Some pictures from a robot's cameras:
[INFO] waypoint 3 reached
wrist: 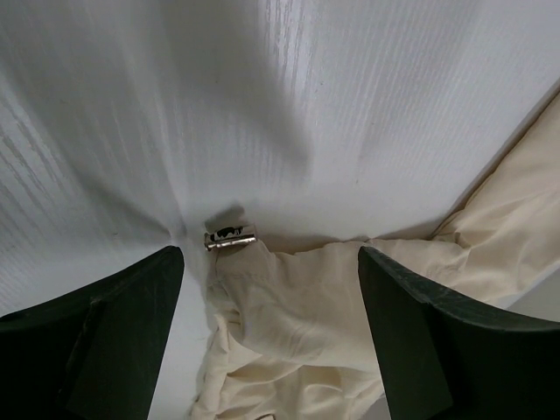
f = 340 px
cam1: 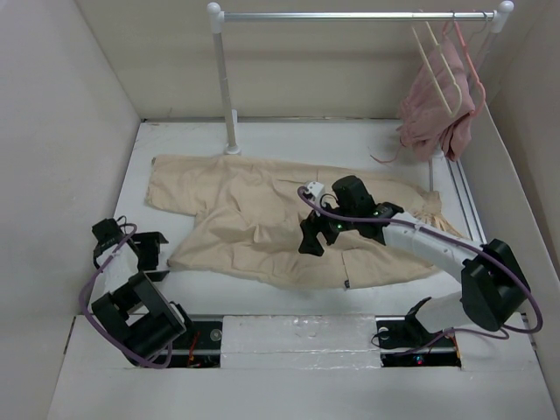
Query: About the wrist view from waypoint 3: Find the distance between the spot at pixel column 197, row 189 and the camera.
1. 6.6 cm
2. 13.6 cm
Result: 2
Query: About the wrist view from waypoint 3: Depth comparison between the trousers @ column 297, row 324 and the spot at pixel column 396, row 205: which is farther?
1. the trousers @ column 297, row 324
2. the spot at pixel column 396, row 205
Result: 2
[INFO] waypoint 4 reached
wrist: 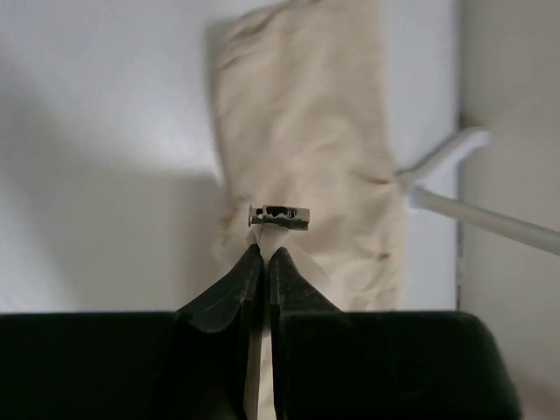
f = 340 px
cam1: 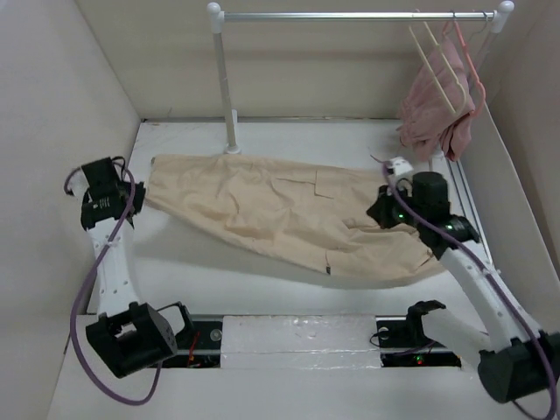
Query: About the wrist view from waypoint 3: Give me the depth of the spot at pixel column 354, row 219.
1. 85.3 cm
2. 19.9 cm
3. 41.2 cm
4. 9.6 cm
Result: 2
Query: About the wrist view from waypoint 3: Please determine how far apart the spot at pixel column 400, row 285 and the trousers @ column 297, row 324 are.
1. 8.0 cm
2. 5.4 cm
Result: 1
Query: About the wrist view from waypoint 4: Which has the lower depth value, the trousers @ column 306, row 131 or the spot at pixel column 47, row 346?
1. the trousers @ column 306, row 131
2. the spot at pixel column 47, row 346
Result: 2
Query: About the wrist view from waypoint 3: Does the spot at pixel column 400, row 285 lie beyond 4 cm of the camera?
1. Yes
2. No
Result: 1
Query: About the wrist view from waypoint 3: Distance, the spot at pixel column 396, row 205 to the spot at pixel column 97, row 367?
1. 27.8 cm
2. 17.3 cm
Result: 2
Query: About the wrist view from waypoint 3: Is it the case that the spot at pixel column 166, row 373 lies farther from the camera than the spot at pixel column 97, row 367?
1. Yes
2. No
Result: 1
